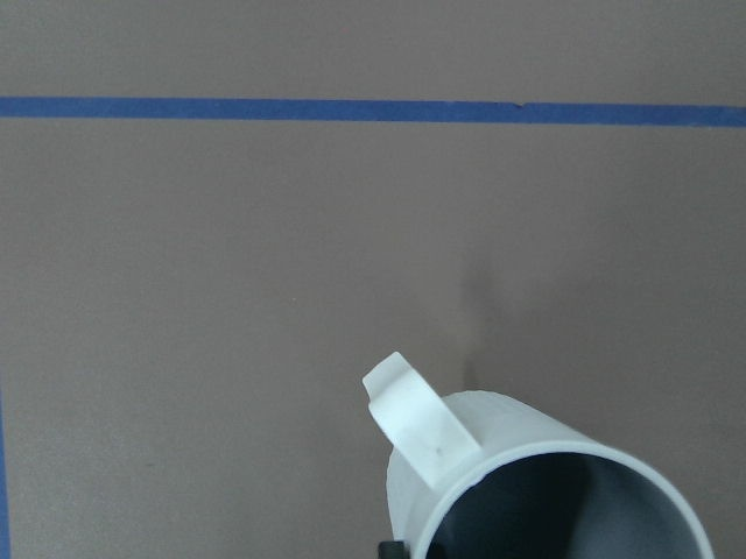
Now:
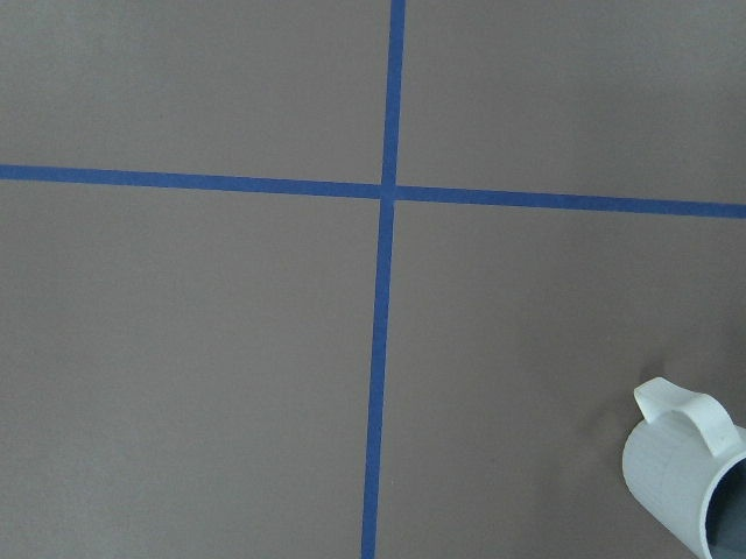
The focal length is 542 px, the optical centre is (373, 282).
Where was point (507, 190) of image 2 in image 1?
[142, 94]
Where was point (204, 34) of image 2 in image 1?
out of view
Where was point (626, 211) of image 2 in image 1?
[313, 117]
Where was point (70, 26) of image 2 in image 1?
out of view
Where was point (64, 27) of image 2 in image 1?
out of view
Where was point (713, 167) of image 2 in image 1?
[439, 45]
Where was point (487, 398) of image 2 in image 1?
[137, 383]
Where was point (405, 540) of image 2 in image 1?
out of view
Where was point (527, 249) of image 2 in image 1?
[176, 178]
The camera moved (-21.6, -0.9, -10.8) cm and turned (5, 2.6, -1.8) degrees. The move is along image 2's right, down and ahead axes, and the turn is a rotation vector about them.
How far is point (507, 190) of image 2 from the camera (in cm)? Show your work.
In image 1: (142, 94)
Lens distortion: small
Without the rotation = (142, 94) rotated by (-5, -2.6, 1.8) degrees = (124, 135)
Parallax in x = 124 - 507 = -383 px
Pixels from centre = 124 - 373 = -249 px
Depth = (focal length * move right - pixels from centre * move ahead) / parallax = (542 * (-21.6) - (-249) * (-10.8)) / (-383) = (-11707.2 - 2689.2) / (-383) = -14396.4 / (-383) = 37.6 cm
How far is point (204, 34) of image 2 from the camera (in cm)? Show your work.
In image 1: out of view, so can't triangulate
Depth ≈ 37.0 cm
